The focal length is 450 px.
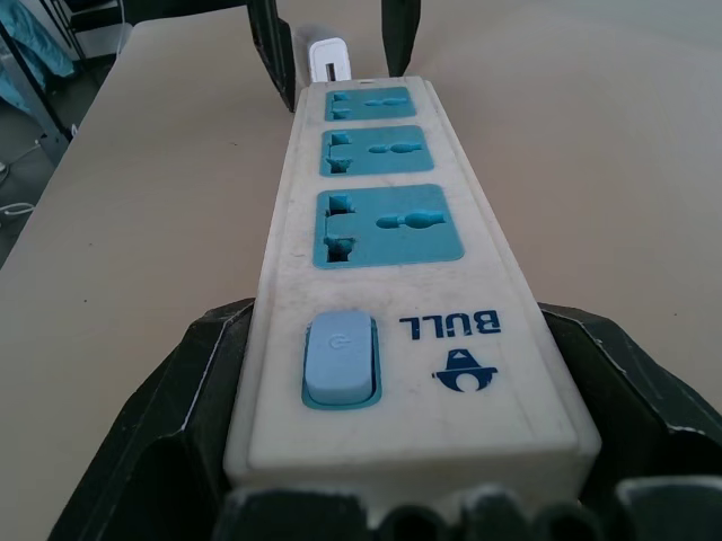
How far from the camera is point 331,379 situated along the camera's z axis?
6.8 cm

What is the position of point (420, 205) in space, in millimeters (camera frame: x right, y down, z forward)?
(16, -16, 109)

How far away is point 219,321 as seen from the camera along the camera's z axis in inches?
3.06

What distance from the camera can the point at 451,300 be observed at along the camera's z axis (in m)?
0.083

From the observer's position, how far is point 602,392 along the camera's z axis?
0.065 meters

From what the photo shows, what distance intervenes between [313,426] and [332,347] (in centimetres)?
1.3

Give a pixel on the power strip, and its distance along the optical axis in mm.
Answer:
(388, 282), 88 mm

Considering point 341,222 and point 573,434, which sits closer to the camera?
point 573,434

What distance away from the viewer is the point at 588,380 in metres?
0.069

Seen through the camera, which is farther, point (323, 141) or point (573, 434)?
point (323, 141)

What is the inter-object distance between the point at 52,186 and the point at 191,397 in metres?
0.256

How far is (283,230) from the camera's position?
0.105 meters

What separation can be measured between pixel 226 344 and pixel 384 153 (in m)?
0.080

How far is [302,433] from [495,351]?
0.110 feet

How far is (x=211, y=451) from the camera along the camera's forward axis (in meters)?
0.061

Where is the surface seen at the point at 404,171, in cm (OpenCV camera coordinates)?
(1.4, -2.7, 12.3)

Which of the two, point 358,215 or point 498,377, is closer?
point 498,377

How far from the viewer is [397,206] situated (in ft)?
0.359
